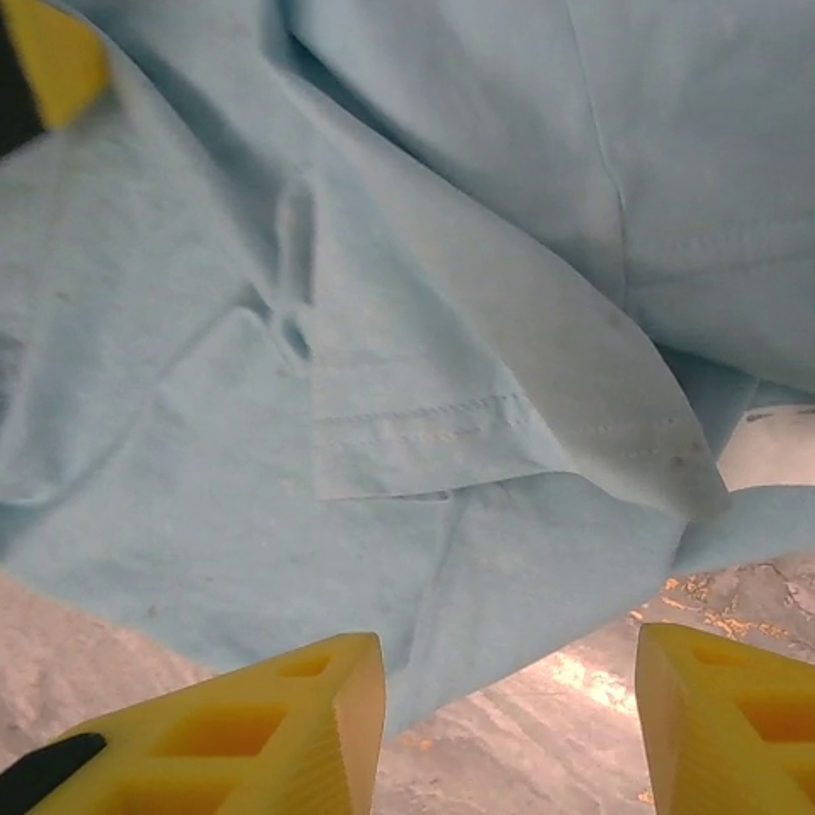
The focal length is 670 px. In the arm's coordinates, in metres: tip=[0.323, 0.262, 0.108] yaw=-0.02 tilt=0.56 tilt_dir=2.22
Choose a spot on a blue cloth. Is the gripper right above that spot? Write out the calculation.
Blue cloth: pixel (335, 314)
Going straight down, the gripper lands at: (625, 539)
Error right in the image: about -0.077 m
Error up in the image: about 0.062 m
Image right, in the arm's axes = (cos(yaw), sin(yaw)) = (cos(-0.02), sin(-0.02)) = (1.000, -0.020)
Image up, in the arm's axes = (-sin(yaw), cos(yaw)) = (0.020, 1.000)
Move = error right * image right + error up * image up = -0.077 * (1.000, -0.020) + 0.062 * (0.020, 1.000) = (-0.076, 0.064) m
Target = tip + move = (0.323, 0.262) + (-0.076, 0.064) = (0.247, 0.326) m
Length of the move = sqrt((-0.076)^2 + 0.064^2) = 0.099 m
Lined up (within 0.02 m)? 0.099 >= 0.02, so no
